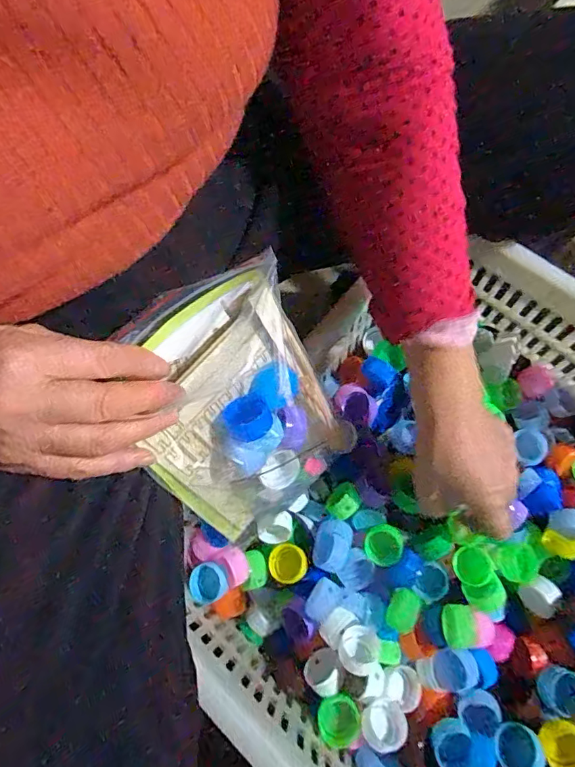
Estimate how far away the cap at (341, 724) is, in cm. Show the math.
Endpoints: (339, 693), (339, 750)
Physical size: about 4.5 cm
Apparent size = 750 - 693 = 57 px
Focal length: about 490 px
Distance from the camera = focal length * physical size / apparent size = 490 * 4.5 / 57 = 38.7 cm
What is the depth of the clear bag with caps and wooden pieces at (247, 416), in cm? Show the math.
Endpoints: (177, 289), (277, 513)
Physical size: about 17.8 cm
Apparent size = sqrt((277 - 177)^2 + (513 - 289)^2) = 245 px
Distance from the camera = focal length * physical size / apparent size = 490 * 17.8 / 245 = 35.6 cm
